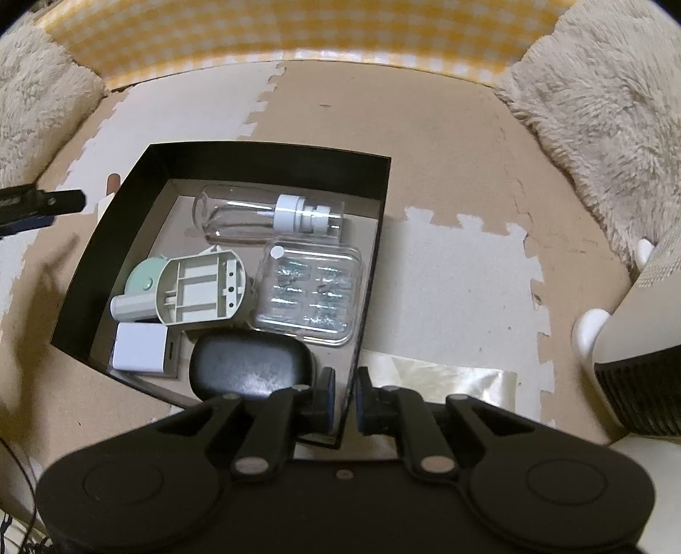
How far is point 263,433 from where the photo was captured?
0.07m

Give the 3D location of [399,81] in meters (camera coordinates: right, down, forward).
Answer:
(0.069, -0.285, 0.348)

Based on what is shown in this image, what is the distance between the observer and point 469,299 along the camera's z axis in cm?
22.8

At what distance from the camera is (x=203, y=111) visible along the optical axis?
0.32 m

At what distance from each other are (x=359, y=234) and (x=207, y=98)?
1.003 ft

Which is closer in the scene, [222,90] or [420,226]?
[420,226]

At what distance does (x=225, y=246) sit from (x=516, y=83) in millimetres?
417

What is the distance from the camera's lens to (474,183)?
27.5 centimetres

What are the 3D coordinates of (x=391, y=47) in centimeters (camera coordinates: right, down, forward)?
(6.1, -35.0, 34.4)

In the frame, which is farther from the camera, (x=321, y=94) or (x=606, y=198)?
(x=321, y=94)

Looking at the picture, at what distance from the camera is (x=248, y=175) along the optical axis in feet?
0.74

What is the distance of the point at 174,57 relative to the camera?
0.35 m

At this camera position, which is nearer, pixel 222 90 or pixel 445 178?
pixel 445 178

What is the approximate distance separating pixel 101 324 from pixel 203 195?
14.2 cm

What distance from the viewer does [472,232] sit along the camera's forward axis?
0.25 m

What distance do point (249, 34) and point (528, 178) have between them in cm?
42.1

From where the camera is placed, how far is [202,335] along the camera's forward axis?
184mm

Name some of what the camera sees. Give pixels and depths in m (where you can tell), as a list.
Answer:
- clear pump bottle [264, 215]
- clear plastic case [313, 293]
- black cardboard box [264, 155]: 0.205 m
